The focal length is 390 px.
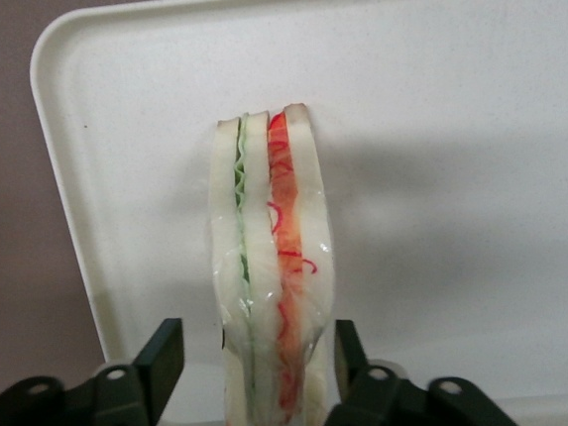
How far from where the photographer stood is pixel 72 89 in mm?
197

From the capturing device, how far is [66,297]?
9.20 inches

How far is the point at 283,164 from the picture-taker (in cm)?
17.2

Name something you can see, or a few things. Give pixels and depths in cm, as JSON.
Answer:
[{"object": "tray", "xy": [445, 117], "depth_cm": 19.7}, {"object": "sandwich", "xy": [272, 256], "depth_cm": 15.3}]

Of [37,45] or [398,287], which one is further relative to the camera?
[398,287]

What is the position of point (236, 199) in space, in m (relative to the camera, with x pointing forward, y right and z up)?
(0.168, -0.021, 0.006)

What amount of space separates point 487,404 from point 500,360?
0.547 ft

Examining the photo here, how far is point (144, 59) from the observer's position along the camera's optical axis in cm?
19.3

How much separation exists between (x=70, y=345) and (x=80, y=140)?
0.13 meters

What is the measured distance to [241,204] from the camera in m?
0.17

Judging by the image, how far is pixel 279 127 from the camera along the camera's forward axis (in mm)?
187

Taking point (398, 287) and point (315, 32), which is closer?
point (315, 32)

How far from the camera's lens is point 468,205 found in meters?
0.21

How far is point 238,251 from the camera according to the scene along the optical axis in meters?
0.16

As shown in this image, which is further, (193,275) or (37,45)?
(193,275)

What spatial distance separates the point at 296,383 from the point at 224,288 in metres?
0.04

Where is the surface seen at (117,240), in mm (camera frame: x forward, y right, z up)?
(220, -95, -16)

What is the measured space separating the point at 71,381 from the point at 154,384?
0.562ft
